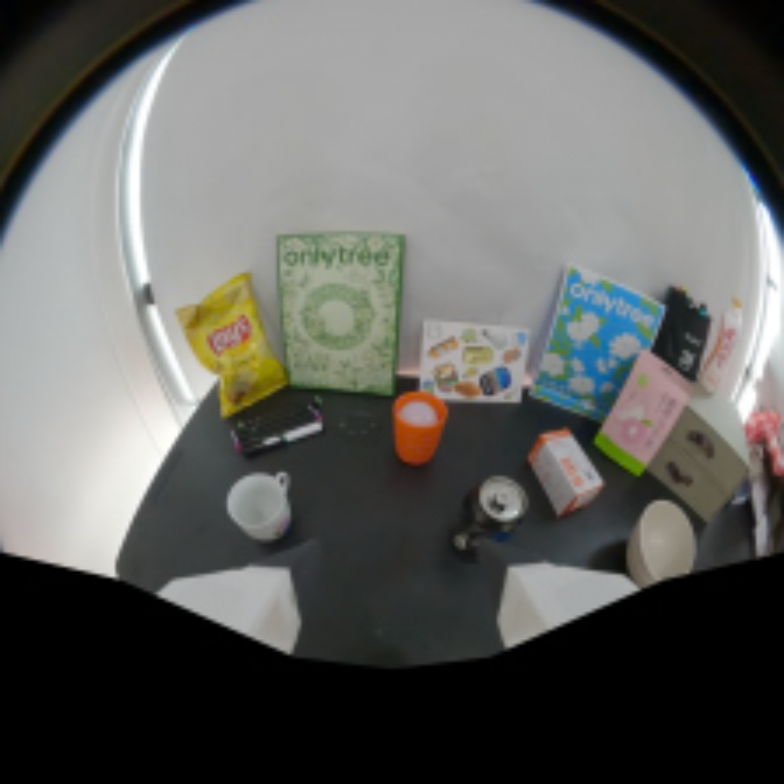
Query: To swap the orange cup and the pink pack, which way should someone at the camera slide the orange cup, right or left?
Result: right
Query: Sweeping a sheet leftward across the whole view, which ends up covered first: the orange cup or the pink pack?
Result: the pink pack
